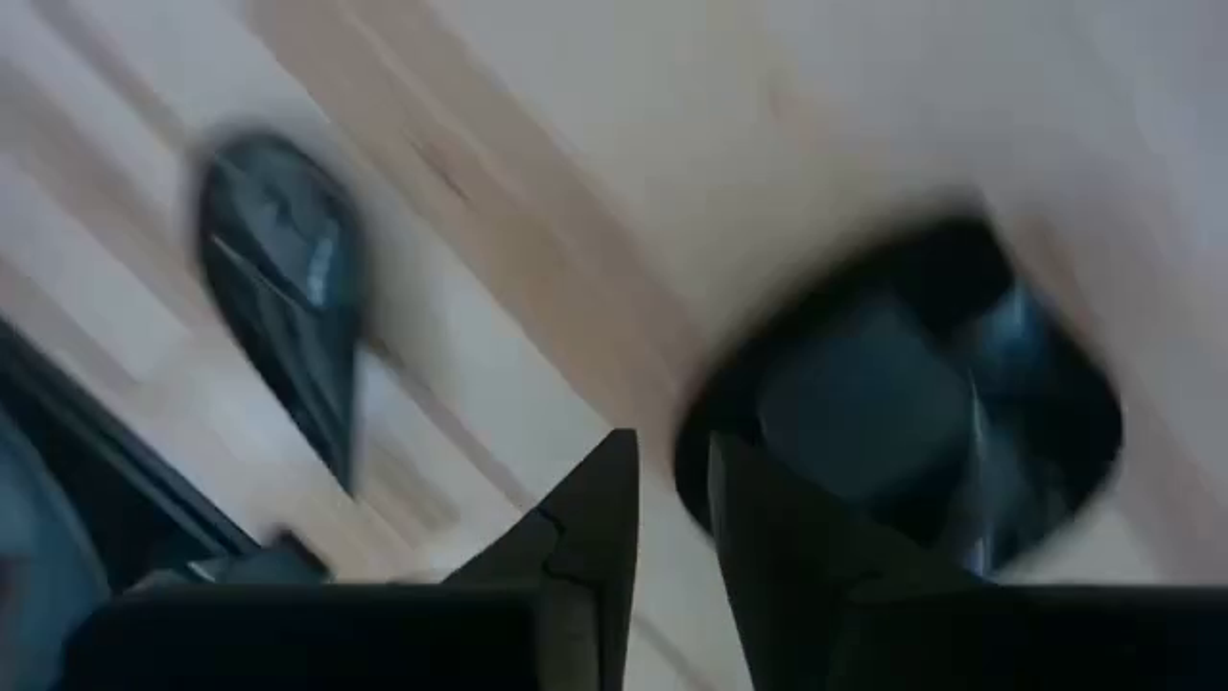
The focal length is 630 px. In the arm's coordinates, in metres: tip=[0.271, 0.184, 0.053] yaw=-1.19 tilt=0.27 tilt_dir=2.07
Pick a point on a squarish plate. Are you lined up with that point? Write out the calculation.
Squarish plate: pixel (902, 423)
Spot straight below the gripper: (714, 346)
Error right in the picture ≈ 0.044 m
Error up in the picture ≈ -0.010 m
Picture right, in the arm's axes = (cos(yaw), sin(yaw)) = (cos(-1.19), sin(-1.19)) = (0.372, -0.928)
Picture up, in the arm's axes = (-sin(yaw), cos(yaw)) = (0.928, 0.372)
Move = error right * picture right + error up * picture up = 0.044 * (0.372, -0.928) + (-0.010) * (0.928, 0.372) = (0.007, -0.045) m
Goal = tip + move = (0.271, 0.184) + (0.007, -0.045) = (0.278, 0.139) m
Distance to move = sqrt(0.007^2 + (-0.045)^2) = 0.046 m
Lined up (within 0.02 m)? 0.046 >= 0.02, so no
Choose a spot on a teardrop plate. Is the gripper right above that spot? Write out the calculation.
Teardrop plate: pixel (290, 271)
Spot straight below the gripper: (714, 346)
Error right in the picture ≈ -0.108 m
Error up in the picture ≈ 0.016 m
Picture right, in the arm's axes = (cos(yaw), sin(yaw)) = (cos(-1.19), sin(-1.19)) = (0.372, -0.928)
Picture up, in the arm's axes = (-sin(yaw), cos(yaw)) = (0.928, 0.372)
Move = error right * picture right + error up * picture up = -0.108 * (0.372, -0.928) + 0.016 * (0.928, 0.372) = (-0.025, 0.106) m
Goal = tip + move = (0.271, 0.184) + (-0.025, 0.106) = (0.246, 0.290) m
Distance to move = sqrt((-0.025)^2 + 0.106^2) = 0.109 m
Lined up (within 0.02 m)? 0.109 >= 0.02, so no
